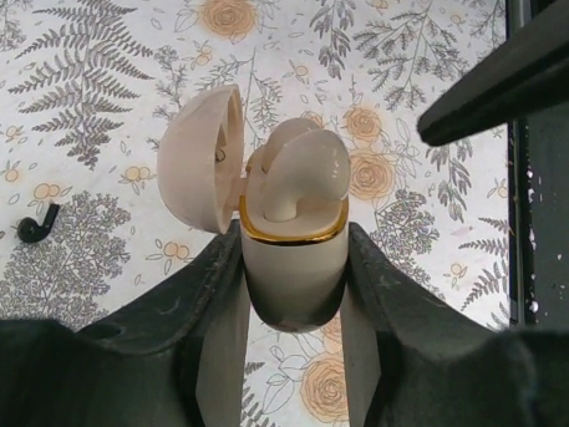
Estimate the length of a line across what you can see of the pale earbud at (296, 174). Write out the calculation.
True span ≈ 1.6 cm
Endpoints: (267, 174), (349, 174)
Span in the image = 349 - 267 = 82 px
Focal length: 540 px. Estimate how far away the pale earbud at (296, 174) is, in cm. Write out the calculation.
Distance = focal length · true span / span in the image = 540 · 1.6 / 82 = 10.5 cm
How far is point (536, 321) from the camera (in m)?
0.360
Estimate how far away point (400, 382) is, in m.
0.061
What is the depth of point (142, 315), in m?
0.081
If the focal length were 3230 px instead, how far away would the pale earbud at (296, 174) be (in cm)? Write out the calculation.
Distance = focal length · true span / span in the image = 3230 · 1.6 / 82 = 63.0 cm
